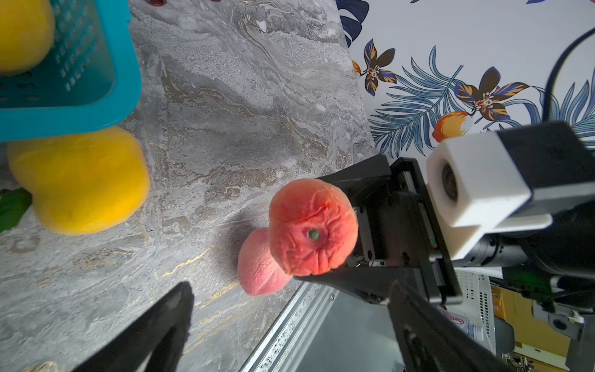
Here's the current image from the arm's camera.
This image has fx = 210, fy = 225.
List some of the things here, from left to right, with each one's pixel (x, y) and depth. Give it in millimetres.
- yellow fruit: [86, 183]; 134 mm
- teal plastic basket: [89, 80]; 145 mm

